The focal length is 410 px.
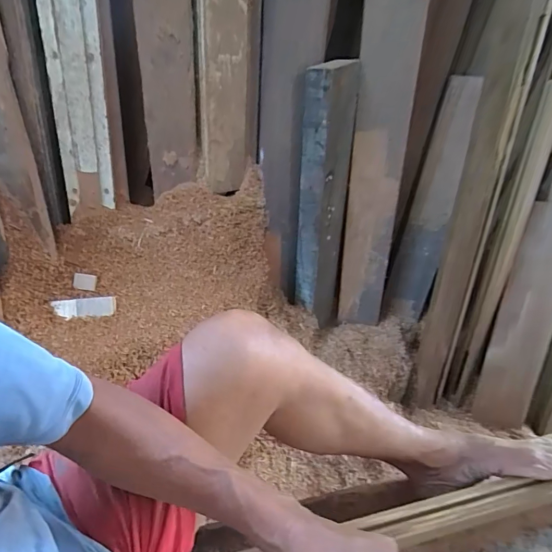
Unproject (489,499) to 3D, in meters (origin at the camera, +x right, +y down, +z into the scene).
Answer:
(0.268, 0.291, 0.541)

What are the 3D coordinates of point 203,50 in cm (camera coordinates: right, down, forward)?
(-15.1, -42.4, 85.2)

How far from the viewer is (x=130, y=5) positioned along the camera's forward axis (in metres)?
0.83

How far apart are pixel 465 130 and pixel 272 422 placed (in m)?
0.94

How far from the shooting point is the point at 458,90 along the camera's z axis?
3.780ft

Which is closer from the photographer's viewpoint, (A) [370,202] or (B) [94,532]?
(B) [94,532]

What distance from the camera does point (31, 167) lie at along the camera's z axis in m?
0.80

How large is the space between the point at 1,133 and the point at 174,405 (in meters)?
0.70

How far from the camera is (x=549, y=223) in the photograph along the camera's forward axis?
1.16 metres

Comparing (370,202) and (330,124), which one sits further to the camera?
(370,202)

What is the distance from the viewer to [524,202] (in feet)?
3.79

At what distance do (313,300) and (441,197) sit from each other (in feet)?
1.37

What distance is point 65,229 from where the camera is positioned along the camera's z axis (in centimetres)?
89.6

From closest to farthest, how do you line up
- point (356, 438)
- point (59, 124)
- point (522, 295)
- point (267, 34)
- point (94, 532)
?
1. point (94, 532)
2. point (356, 438)
3. point (59, 124)
4. point (267, 34)
5. point (522, 295)

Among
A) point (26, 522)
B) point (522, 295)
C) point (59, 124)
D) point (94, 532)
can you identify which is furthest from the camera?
point (522, 295)

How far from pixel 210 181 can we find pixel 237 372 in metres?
0.66

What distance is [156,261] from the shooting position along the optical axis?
37.01 inches

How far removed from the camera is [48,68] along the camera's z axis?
773mm

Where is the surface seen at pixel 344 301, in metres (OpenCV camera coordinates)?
(0.186, 0.086, 1.248)

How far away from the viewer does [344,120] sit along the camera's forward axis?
38.98 inches

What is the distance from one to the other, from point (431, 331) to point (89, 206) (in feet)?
3.11

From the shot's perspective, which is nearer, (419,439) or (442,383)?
(419,439)

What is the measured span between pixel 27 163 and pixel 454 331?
3.590 feet
